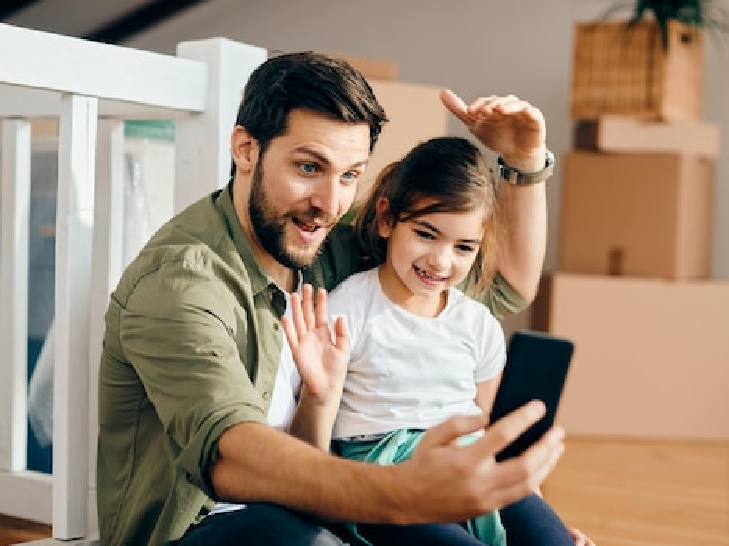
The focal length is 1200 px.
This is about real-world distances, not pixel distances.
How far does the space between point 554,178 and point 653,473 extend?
1537mm

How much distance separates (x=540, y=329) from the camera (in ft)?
13.1

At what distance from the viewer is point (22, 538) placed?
2.26 m

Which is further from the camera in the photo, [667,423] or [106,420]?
[667,423]

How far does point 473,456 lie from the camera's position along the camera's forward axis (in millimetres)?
1088

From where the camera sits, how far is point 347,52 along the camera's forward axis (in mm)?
4892

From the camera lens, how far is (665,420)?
3.71m

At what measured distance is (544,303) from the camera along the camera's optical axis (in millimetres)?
3891

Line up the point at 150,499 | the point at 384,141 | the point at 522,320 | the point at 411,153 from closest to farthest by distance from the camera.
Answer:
1. the point at 150,499
2. the point at 411,153
3. the point at 384,141
4. the point at 522,320

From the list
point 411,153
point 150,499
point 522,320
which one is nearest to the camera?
point 150,499

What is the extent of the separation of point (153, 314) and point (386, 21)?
3.58m

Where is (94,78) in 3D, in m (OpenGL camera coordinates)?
(-0.34, 0.24, -1.51)

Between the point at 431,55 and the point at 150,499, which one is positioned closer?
the point at 150,499

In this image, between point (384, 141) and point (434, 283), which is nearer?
point (434, 283)

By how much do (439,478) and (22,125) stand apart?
1.03m

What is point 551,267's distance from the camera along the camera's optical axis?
4.50 meters

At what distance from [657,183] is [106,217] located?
2273mm

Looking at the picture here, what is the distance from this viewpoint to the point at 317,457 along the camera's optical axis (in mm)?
1198

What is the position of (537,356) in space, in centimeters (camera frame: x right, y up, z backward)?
(19, -9, -131)

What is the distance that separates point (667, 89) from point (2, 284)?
89.8 inches

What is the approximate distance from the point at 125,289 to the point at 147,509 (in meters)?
0.26

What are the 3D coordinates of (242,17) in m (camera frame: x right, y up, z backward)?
(-0.50, 1.06, -5.00)

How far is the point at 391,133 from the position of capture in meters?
3.48
